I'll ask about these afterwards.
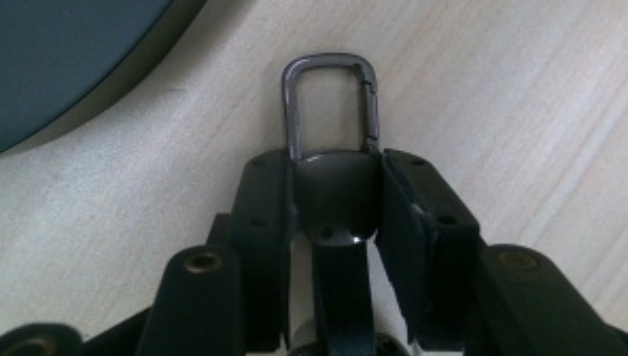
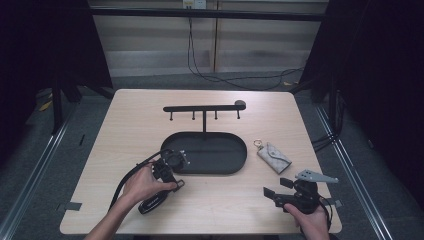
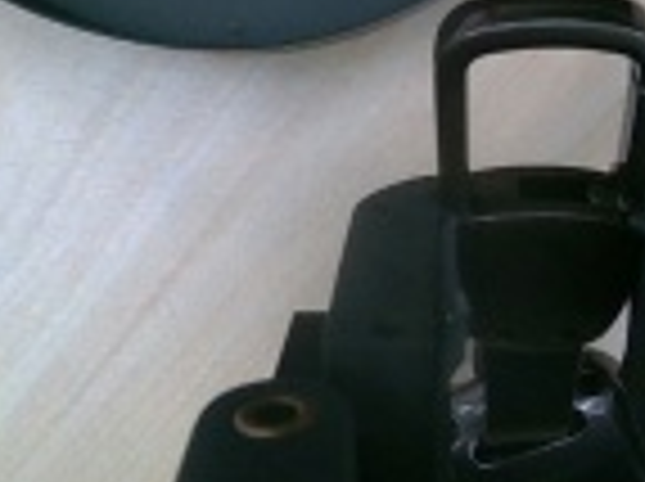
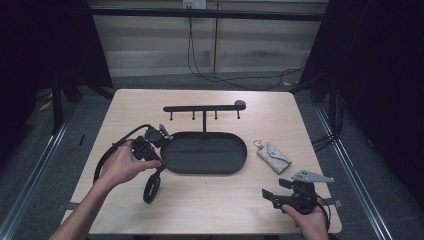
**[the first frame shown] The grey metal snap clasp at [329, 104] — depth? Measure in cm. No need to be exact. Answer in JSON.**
{"result_cm": 11}

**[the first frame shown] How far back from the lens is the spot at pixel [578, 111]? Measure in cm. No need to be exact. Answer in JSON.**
{"result_cm": 12}

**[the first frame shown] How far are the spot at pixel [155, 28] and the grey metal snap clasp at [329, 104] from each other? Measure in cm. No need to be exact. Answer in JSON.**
{"result_cm": 5}

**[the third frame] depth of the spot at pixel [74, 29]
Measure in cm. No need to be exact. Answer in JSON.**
{"result_cm": 19}

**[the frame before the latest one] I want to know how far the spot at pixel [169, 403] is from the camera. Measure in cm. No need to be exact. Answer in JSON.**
{"result_cm": 20}

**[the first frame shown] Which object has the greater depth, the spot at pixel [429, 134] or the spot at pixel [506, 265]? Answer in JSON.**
{"result": "spot at pixel [429, 134]"}

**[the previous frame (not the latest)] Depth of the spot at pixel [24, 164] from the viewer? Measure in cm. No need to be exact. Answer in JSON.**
{"result_cm": 19}

